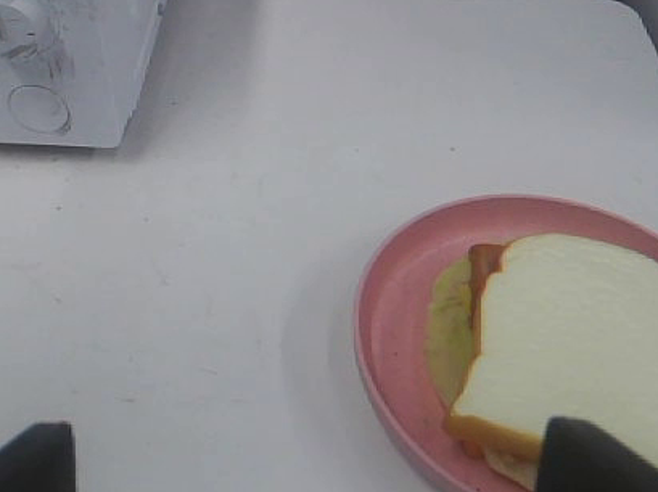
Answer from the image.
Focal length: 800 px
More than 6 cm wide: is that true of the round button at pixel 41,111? No
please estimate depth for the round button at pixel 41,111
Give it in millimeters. 500 mm
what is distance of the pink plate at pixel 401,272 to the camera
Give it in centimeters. 45.7 cm
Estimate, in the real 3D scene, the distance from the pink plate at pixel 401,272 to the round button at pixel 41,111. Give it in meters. 0.244 m
